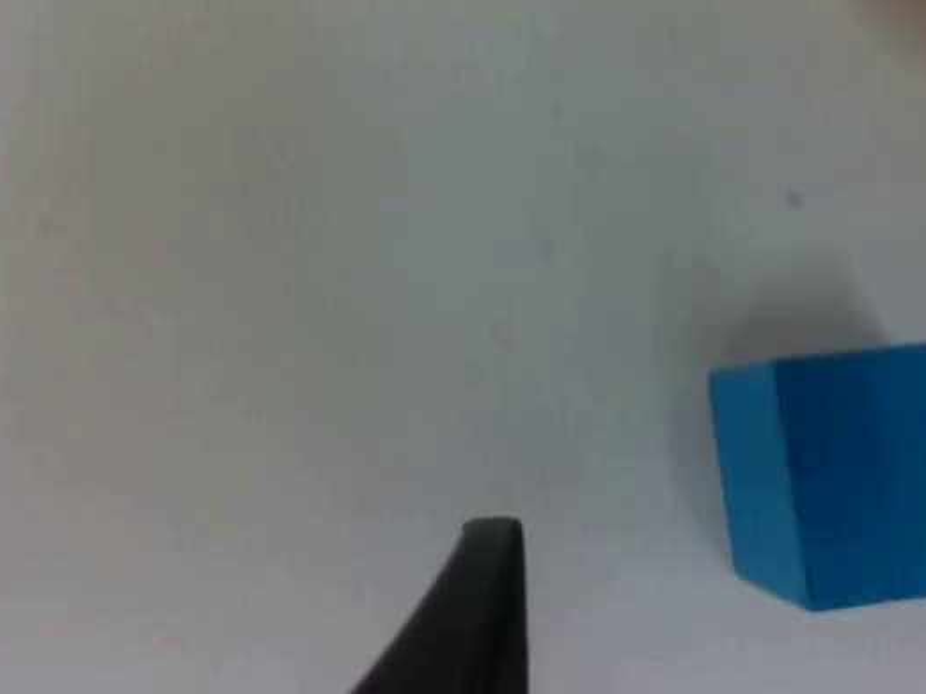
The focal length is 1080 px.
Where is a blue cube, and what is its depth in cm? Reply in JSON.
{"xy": [878, 471], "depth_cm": 20.6}
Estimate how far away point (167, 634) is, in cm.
22.9
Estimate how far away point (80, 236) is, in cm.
24.5
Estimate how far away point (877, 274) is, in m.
0.267
